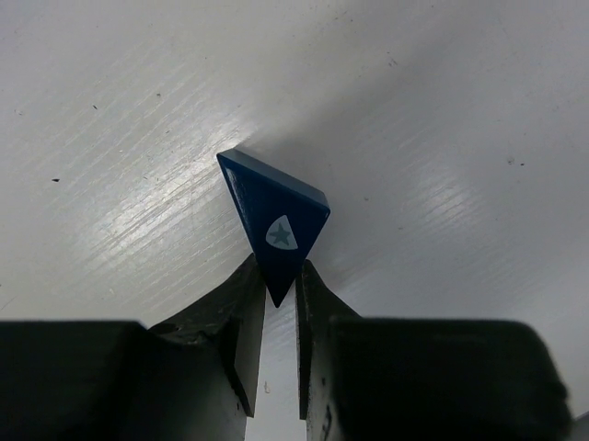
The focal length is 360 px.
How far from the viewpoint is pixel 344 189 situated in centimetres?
14.7

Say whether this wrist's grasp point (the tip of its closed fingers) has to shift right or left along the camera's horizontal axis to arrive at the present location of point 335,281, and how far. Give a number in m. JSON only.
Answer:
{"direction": "right", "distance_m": 0.024}

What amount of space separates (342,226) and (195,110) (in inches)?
2.92

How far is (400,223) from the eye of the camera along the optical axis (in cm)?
15.2

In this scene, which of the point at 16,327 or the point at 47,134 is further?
the point at 47,134

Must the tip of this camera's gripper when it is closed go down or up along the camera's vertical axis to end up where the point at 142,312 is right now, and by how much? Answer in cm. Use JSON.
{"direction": "down", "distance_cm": 2.3}

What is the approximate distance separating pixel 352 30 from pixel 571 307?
0.156 m

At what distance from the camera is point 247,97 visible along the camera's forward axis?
137 mm

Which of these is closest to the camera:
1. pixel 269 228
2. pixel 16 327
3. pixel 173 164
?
pixel 16 327

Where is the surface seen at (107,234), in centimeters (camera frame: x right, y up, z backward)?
(-7.8, -0.5, -14.9)

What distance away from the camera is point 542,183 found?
0.149 m

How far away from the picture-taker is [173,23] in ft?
0.426

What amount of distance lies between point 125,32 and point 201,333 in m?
0.118

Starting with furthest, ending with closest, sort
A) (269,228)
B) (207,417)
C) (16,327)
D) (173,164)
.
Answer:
(173,164) > (269,228) > (207,417) > (16,327)

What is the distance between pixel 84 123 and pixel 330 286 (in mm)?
119

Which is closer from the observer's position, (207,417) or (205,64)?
(207,417)

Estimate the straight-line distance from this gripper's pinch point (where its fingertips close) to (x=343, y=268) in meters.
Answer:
0.028

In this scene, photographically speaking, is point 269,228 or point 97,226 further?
point 97,226

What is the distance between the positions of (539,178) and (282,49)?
0.383 ft

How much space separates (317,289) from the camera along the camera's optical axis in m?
0.103

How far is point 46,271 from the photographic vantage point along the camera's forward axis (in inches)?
6.02

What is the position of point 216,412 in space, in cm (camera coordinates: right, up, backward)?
(-1.4, -3.5, -6.6)

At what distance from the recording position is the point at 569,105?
5.54 inches

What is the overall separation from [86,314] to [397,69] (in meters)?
0.166

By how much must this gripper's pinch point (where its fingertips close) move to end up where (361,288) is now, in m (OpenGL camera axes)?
(0.035, -0.012, -0.010)

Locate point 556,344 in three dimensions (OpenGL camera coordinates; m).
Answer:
(0.124, -0.057, -0.169)

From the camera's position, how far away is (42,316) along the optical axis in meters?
0.158
